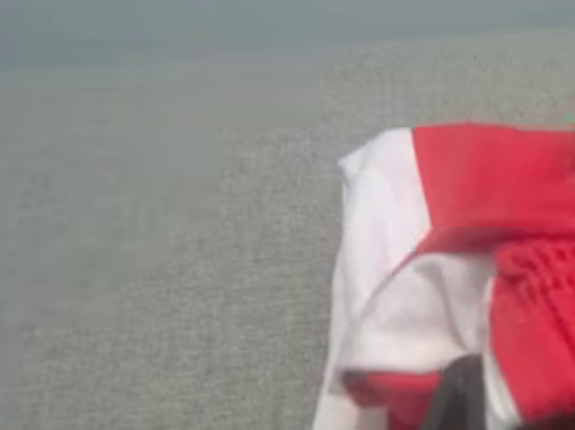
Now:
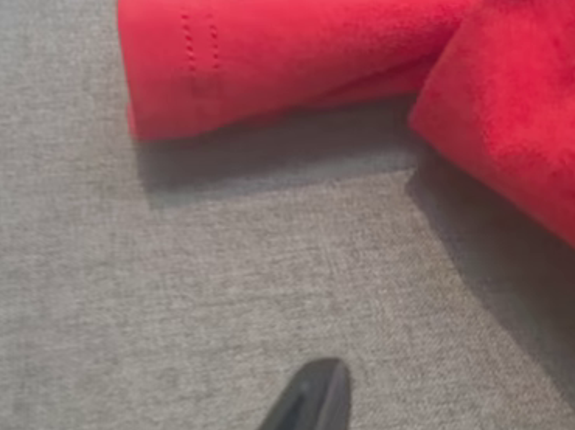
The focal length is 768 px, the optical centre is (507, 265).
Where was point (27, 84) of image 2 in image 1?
[205, 419]
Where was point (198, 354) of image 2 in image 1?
out of view
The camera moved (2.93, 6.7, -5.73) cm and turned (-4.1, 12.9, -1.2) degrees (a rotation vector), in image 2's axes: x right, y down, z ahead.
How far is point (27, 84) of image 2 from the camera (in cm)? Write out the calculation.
In image 1: (205, 419)
Lens distortion: small
Without the rotation = (205, 419) rotated by (4.1, -12.9, 1.2) degrees = (-16, 369)
Parallax in y = 369 − 84 = 285 px
Pixels from centre = 369 − 265 = 104 px
Depth = (focal length × move down − pixels from centre × move ahead) ÷ parallax = (768 × 6.7 − 104 × (-5.73)) ÷ 285 = (5145.6 − (-595.92)) ÷ 285 = 5741.52 ÷ 285 = 20.1 cm
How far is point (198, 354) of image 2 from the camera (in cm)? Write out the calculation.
In image 1: out of view, so can't triangulate
Depth ≈ 15.5 cm
